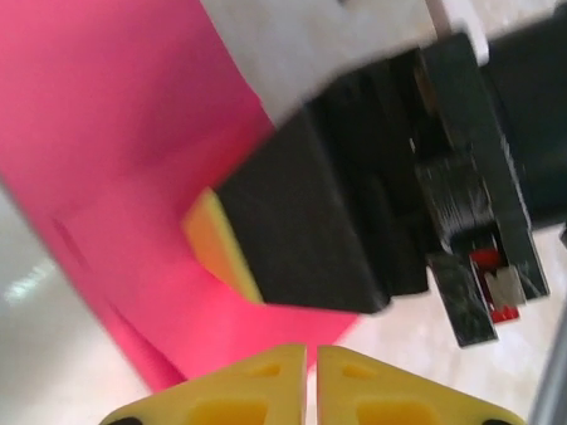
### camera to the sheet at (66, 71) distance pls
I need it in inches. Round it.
approx. 6 inches

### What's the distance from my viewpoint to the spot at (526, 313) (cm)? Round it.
approx. 27 centimeters

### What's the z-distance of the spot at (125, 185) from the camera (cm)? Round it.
approx. 16 centimeters

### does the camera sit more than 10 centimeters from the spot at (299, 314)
yes

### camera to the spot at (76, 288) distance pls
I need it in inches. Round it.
approx. 6 inches

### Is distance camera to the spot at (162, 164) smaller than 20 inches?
yes

